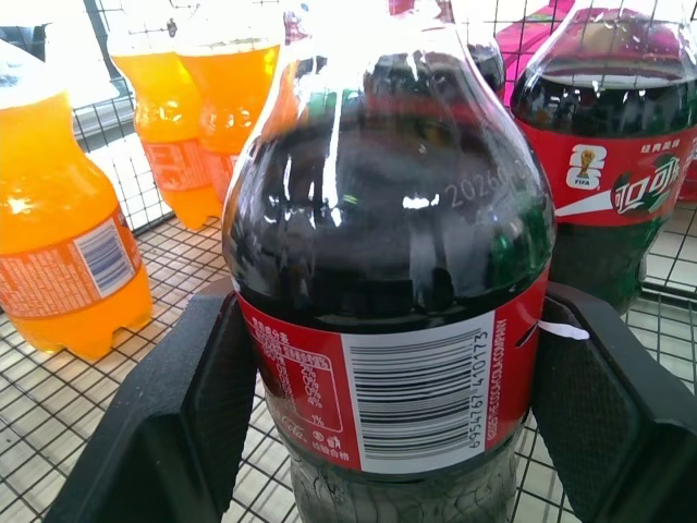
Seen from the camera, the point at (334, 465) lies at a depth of 7.3 centimeters.
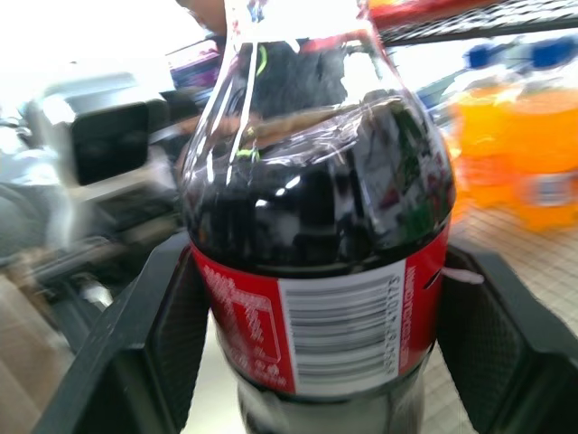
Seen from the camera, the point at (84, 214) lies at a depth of 15.8 centimeters.
